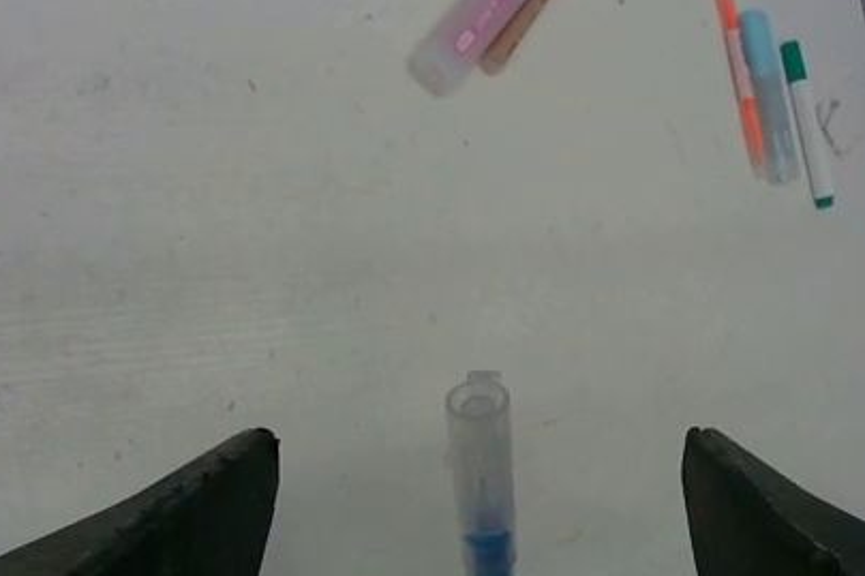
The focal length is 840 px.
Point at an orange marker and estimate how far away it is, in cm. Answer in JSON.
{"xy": [752, 131], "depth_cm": 55.6}
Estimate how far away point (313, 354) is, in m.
0.353
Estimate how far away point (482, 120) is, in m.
0.428
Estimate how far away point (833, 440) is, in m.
0.558
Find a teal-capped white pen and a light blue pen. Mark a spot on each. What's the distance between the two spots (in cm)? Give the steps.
Teal-capped white pen: at (795, 71), depth ≈ 59.6 cm
Light blue pen: at (759, 43), depth ≈ 55.8 cm
Difference across the image ≈ 3.7 cm
Depth difference = 59.6 - 55.8 = 3.8 cm
Straight-line distance = sqrt(difference across the image^2 + depth difference^2) = sqrt(3.7^2 + 3.8^2) = 5.3 cm
